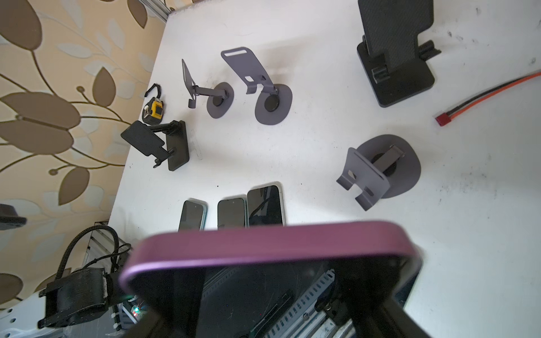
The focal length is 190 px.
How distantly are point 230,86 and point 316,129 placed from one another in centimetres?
24.5

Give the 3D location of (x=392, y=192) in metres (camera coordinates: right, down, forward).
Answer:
(0.157, 0.037, 0.258)

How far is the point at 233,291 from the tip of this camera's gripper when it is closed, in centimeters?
28.0

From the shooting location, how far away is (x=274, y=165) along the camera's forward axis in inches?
13.96

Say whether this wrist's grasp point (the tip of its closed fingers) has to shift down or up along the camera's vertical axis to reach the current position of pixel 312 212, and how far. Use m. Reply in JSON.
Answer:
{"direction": "down", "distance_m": 0.023}

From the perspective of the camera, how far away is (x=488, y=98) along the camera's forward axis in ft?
0.76

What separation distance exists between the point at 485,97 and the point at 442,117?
4.6cm

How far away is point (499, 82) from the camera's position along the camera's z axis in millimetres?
230

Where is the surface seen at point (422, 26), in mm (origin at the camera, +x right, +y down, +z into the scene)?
(162, -145, 212)

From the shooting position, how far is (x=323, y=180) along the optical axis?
307 mm

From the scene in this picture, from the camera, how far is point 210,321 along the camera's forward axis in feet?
0.22

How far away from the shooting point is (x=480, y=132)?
0.23m

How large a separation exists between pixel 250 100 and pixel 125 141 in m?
0.54

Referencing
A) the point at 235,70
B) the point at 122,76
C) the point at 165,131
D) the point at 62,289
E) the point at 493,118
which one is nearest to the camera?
the point at 493,118

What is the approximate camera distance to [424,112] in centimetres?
26.0

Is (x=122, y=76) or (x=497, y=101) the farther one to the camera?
(x=122, y=76)

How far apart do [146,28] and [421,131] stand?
2.899 feet

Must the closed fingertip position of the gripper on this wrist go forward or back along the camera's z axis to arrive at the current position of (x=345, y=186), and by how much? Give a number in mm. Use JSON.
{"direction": "forward", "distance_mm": 177}

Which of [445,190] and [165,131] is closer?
[445,190]

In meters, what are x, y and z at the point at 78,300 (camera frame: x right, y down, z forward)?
(-0.361, 0.231, 0.343)

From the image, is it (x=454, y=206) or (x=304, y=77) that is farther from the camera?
(x=304, y=77)

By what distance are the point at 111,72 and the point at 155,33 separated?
0.22 meters

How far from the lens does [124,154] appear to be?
668 millimetres

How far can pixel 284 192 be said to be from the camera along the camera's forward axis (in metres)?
0.33

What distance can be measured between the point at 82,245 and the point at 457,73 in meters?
1.00

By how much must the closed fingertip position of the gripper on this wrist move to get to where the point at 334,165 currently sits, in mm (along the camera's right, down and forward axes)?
(92, -48, 209)

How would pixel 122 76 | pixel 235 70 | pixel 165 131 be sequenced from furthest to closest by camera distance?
pixel 122 76
pixel 165 131
pixel 235 70
